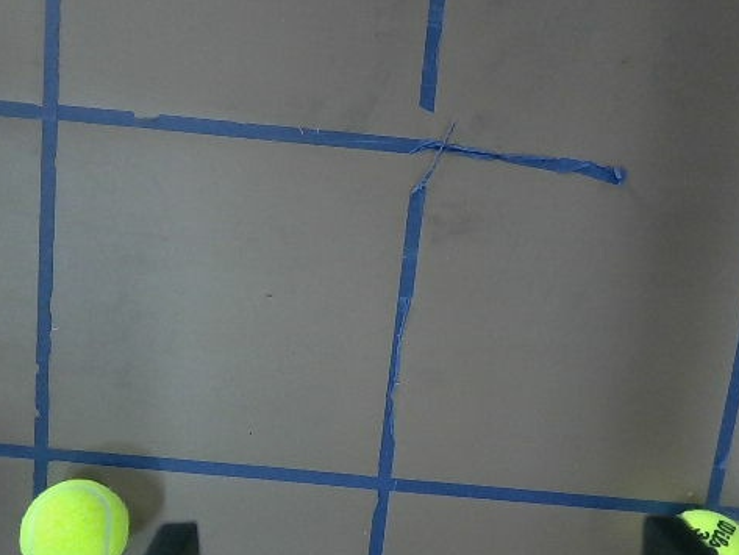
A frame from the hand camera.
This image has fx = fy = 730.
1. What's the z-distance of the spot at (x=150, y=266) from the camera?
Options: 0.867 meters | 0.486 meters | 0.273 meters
0.486 meters
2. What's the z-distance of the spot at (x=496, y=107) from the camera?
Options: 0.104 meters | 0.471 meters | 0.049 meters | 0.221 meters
0.471 meters
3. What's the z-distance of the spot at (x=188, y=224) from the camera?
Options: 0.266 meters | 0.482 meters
0.482 meters
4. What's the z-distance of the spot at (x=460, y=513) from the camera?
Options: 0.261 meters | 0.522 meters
0.522 meters
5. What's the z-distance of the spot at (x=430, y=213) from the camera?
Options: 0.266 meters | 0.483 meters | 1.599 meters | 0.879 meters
0.483 meters
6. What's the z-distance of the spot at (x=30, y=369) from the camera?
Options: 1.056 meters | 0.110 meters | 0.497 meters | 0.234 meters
0.497 meters
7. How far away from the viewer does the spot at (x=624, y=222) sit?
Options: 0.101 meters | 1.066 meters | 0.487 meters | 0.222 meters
0.487 meters
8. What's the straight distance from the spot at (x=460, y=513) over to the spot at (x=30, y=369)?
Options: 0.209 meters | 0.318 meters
0.318 meters
